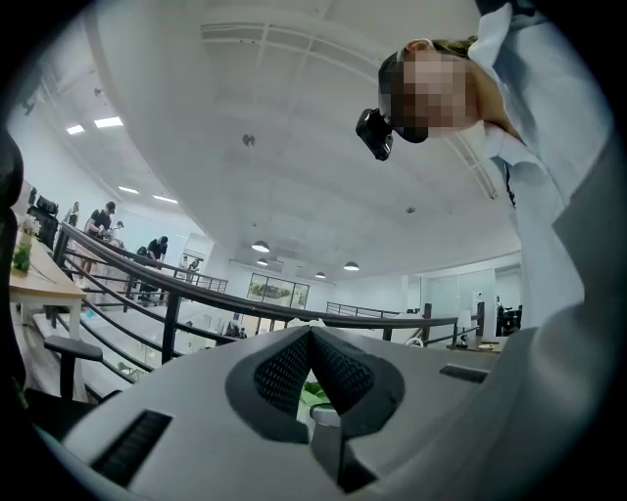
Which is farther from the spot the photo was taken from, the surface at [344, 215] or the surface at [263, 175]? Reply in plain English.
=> I think the surface at [344, 215].
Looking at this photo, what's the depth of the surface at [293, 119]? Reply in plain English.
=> Depth: 1.92 meters.
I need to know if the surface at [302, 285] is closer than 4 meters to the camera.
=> Nope
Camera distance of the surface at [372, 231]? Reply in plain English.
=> Its depth is about 4.79 meters.
